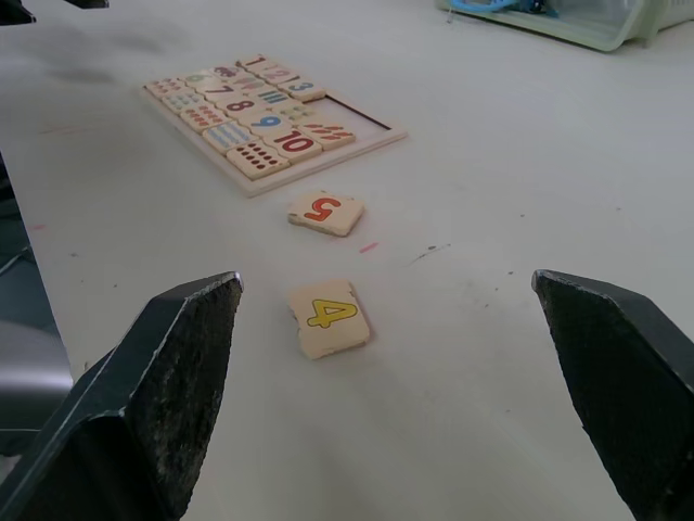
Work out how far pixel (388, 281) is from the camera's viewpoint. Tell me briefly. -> The distance between the lens and pixel (388, 281) is 19.3 cm.
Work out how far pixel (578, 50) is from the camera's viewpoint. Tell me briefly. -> The distance between the lens and pixel (578, 50) is 44.0 cm.
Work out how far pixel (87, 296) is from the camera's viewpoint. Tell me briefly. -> The distance between the lens and pixel (87, 296) is 18.2 cm.
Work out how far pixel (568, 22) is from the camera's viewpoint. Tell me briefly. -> The distance between the lens and pixel (568, 22) is 49.5 cm.
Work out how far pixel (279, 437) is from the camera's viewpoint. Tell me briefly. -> The distance between the lens and pixel (279, 437) is 13.8 cm.
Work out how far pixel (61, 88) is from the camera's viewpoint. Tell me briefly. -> The distance between the lens and pixel (61, 88) is 35.4 cm.
